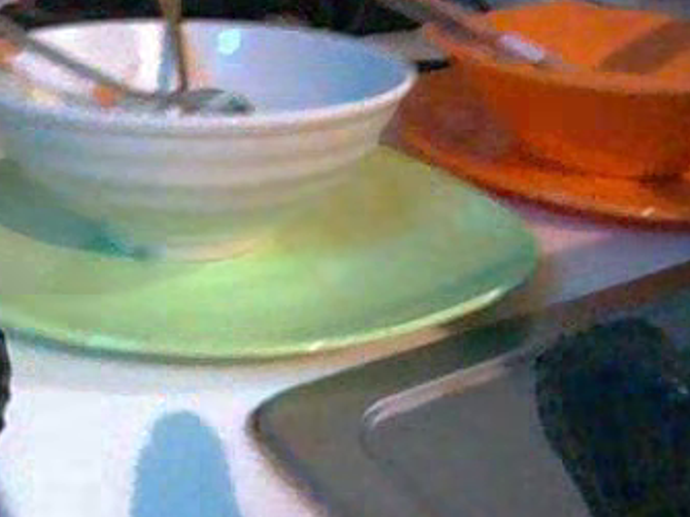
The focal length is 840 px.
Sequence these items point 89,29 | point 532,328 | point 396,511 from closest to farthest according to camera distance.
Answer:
point 396,511 < point 532,328 < point 89,29

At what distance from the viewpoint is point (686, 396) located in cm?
8.0

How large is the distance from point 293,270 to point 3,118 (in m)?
0.11

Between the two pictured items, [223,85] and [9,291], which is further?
[223,85]

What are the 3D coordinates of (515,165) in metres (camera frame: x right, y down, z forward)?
(0.080, -0.044, 0.411)

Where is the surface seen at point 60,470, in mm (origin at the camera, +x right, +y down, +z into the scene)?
(-71, 53, 198)

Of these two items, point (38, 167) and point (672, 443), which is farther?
point (38, 167)

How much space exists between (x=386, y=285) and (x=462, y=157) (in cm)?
15.2

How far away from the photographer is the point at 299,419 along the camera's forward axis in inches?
8.74

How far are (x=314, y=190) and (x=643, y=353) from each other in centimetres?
18.9

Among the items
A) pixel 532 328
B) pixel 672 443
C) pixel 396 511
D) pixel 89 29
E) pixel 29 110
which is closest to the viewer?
pixel 672 443

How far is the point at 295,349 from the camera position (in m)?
0.23

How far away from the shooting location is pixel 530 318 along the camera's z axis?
0.28m

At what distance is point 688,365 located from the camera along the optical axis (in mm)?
87

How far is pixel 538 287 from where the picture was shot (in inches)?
12.13

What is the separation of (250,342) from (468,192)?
0.14m

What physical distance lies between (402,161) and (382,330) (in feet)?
0.50

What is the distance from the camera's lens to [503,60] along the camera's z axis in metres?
0.43

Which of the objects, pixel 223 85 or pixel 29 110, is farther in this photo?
pixel 223 85

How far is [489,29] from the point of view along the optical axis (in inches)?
16.79

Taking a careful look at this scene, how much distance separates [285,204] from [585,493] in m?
0.19

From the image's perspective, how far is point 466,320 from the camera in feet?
0.91

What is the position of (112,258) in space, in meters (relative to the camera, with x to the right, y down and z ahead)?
(-0.084, 0.000, 0.288)
